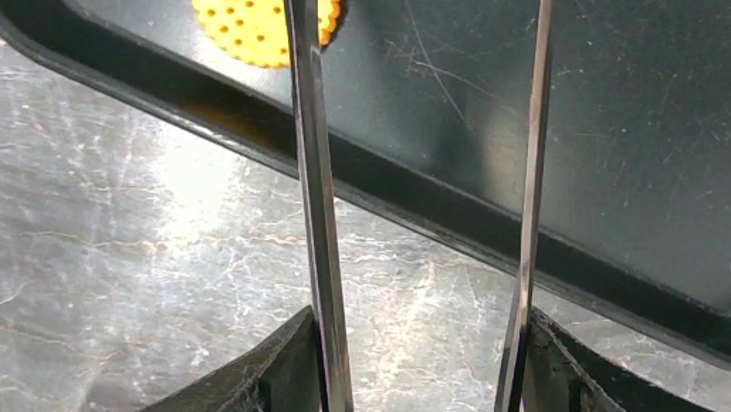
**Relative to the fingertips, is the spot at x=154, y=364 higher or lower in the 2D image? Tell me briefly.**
The spot at x=154, y=364 is lower in the 2D image.

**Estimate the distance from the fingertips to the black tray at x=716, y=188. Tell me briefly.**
roughly 145 mm

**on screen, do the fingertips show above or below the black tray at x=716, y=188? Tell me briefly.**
In the photo, the fingertips are below the black tray at x=716, y=188.

